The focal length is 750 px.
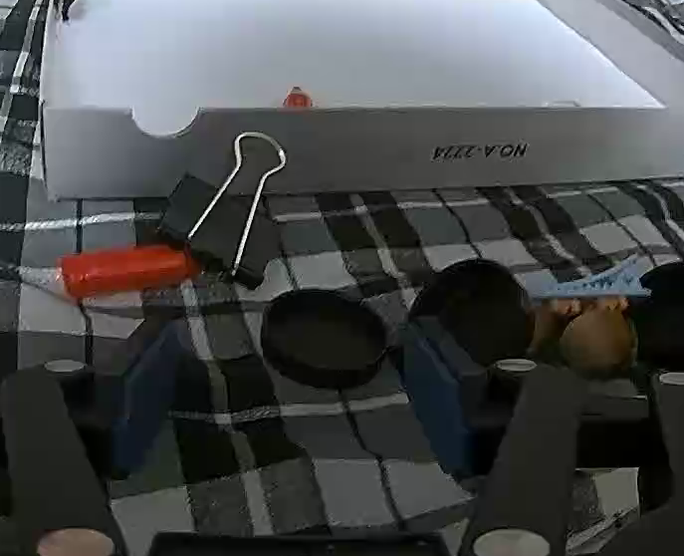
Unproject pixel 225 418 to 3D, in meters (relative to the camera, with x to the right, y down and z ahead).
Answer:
(-0.026, 0.033, 0.169)

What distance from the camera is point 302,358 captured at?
0.592 ft

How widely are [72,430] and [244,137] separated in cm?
15.2

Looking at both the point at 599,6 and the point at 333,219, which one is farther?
the point at 599,6

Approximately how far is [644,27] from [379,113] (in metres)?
0.218

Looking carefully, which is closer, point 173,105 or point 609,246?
point 609,246

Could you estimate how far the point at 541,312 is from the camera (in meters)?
0.202

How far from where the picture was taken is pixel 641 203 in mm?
272

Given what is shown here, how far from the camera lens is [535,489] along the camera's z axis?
74 mm

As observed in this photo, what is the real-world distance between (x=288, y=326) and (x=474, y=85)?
0.629ft

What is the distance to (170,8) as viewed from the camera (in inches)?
13.59

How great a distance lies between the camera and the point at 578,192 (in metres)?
0.272

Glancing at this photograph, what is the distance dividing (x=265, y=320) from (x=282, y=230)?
51 mm

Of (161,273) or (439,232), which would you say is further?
(439,232)

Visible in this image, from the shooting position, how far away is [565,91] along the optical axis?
34.7 cm

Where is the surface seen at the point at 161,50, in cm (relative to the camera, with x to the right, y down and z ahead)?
(-7.9, -9.8, 30.7)

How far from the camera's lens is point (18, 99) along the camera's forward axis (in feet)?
0.845
